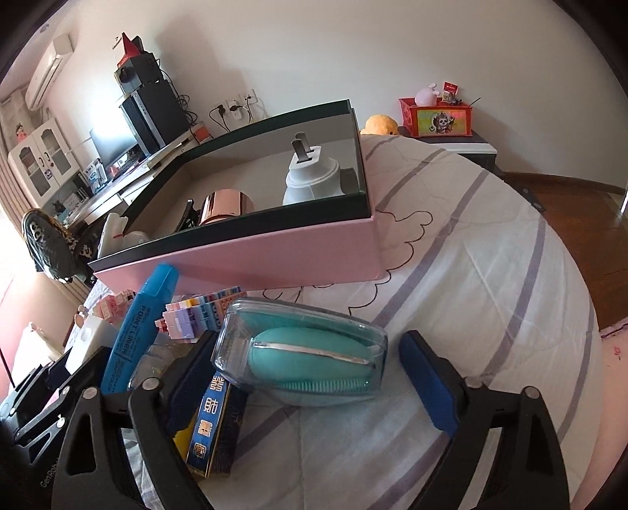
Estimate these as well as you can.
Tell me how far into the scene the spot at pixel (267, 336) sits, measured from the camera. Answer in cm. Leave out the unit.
9

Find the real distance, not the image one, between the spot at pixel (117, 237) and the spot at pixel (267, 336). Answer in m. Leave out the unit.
0.20

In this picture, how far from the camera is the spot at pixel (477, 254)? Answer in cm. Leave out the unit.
12

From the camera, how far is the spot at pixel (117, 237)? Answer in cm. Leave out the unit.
18

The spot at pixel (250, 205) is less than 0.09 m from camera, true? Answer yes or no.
no

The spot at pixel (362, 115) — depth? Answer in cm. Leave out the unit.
106

